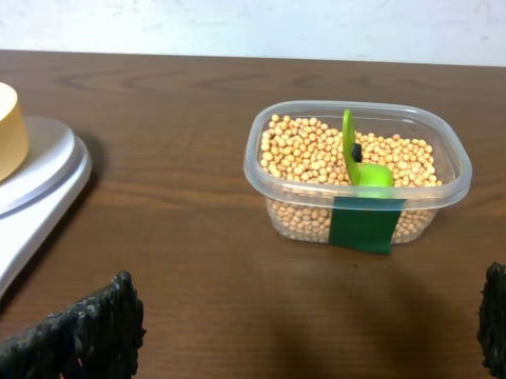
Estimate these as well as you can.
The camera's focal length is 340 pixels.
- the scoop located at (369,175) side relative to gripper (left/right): right
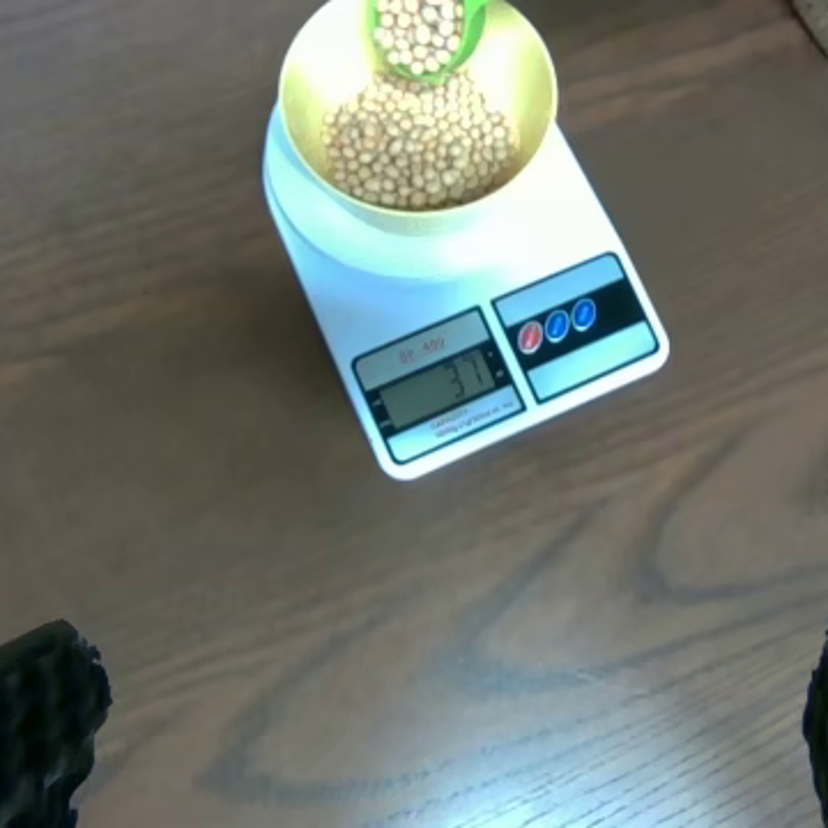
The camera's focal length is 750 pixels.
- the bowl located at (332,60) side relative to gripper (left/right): left
